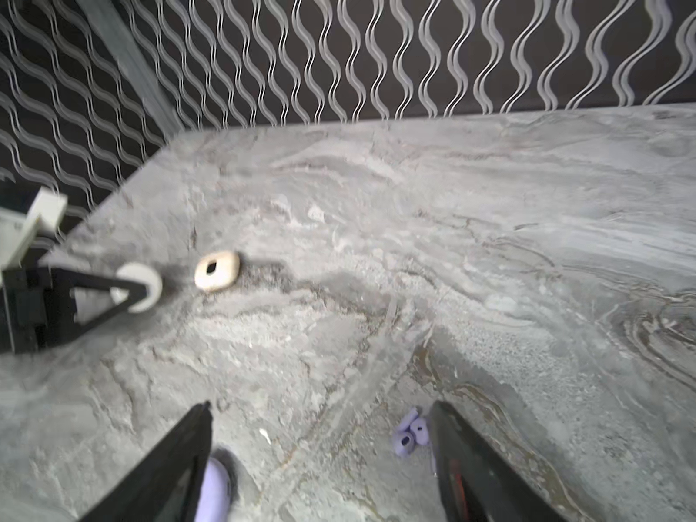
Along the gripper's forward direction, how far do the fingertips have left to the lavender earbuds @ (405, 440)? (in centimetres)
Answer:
6.8 cm
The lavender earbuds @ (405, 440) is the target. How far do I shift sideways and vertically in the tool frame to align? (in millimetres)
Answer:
63 mm right and 119 mm down
